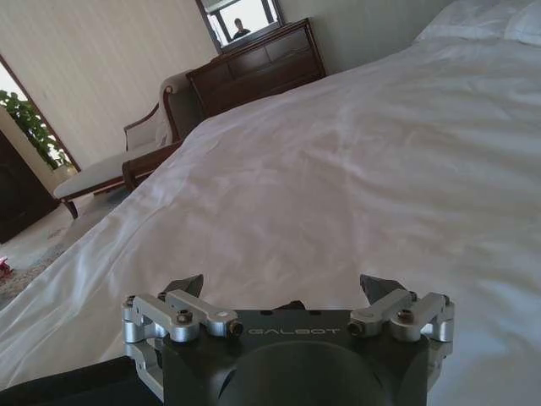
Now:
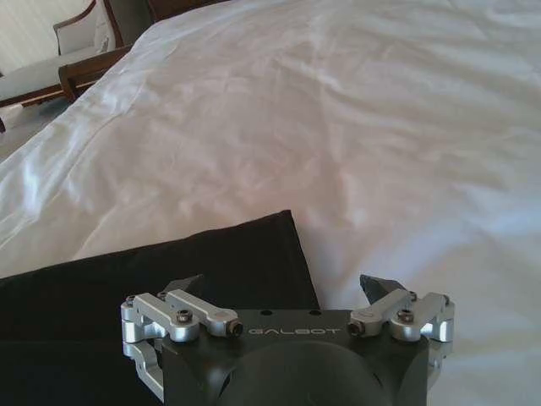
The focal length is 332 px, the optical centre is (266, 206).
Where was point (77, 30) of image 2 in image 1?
[142, 129]
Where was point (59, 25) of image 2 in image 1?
[128, 127]
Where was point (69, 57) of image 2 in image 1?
[135, 151]
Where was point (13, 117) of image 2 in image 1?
[86, 205]
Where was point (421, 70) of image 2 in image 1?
[444, 154]
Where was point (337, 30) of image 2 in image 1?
[362, 119]
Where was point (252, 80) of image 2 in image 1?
[281, 171]
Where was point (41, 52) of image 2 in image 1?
[112, 149]
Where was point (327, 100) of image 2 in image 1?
[352, 188]
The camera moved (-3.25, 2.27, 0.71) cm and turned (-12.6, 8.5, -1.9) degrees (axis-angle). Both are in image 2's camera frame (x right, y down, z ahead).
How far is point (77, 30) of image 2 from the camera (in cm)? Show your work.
Same point in image 1: (142, 129)
Lens distortion: small
Without the rotation = (142, 129) rotated by (12.6, -8.5, 1.9) degrees = (72, 31)
Parallax in x = 72 - 77 = -5 px, too small to triangulate
Depth ~ 316.9 cm
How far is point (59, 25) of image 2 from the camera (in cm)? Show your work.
Same point in image 1: (128, 127)
Lens distortion: small
Without the rotation = (128, 127) rotated by (12.6, -8.5, 1.9) degrees = (55, 27)
Parallax in x = 55 - 59 = -4 px, too small to triangulate
Depth ~ 322.0 cm
